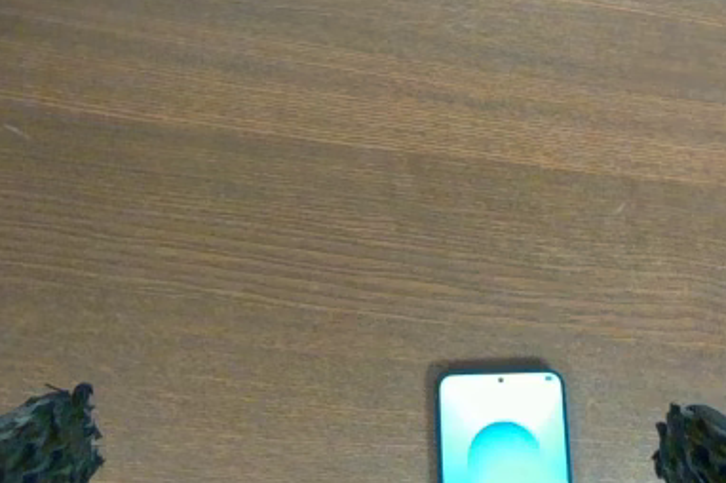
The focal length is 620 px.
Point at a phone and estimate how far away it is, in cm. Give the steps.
Position in the image: (504, 430)
Edge pixels: (440, 466), (569, 460)
Apparent size = √((569 − 440)² + (466 − 460)²) = 129 px
Real size ≈ 7.5 cm
Distance = focal length × real size / apparent size = 620 × 7.5 / 129 = 36.0 cm
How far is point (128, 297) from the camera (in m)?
0.355
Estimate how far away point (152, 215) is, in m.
0.368
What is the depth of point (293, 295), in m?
0.365
